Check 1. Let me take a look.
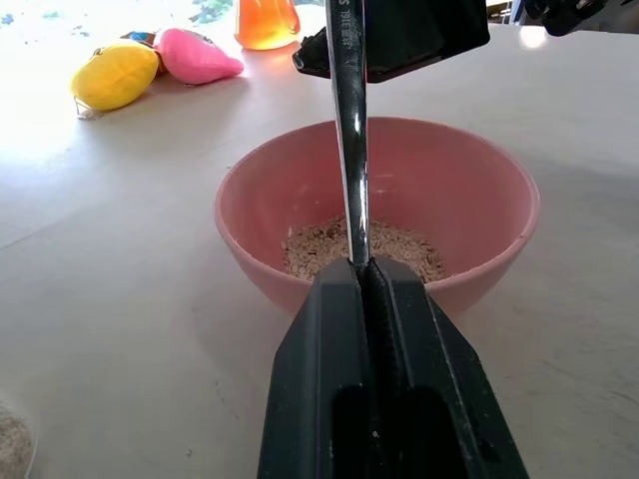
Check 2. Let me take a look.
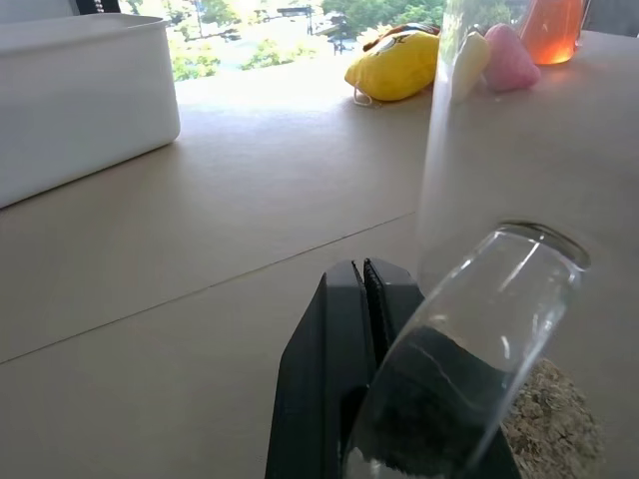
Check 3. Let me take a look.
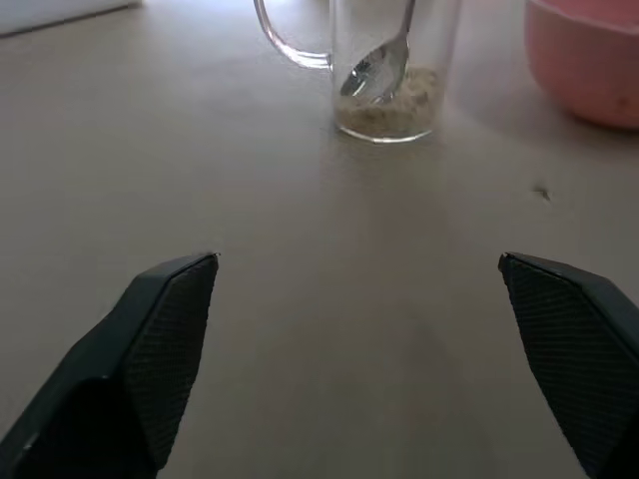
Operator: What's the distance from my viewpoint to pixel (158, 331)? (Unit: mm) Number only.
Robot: 66
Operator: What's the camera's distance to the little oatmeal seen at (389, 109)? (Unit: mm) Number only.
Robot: 208
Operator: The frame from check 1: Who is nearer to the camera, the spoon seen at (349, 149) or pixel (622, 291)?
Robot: spoon seen at (349, 149)
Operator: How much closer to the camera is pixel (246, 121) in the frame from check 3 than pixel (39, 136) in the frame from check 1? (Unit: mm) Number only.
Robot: 185
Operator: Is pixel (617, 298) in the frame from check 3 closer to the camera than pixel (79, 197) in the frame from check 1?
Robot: Yes.
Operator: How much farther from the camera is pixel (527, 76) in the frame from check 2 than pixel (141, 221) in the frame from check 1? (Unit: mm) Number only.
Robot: 74
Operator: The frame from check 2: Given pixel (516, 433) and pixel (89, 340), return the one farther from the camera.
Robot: pixel (89, 340)
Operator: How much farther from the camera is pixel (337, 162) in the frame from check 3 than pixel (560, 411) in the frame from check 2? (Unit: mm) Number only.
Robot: 99
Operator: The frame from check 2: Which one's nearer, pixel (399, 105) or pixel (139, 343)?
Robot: pixel (139, 343)
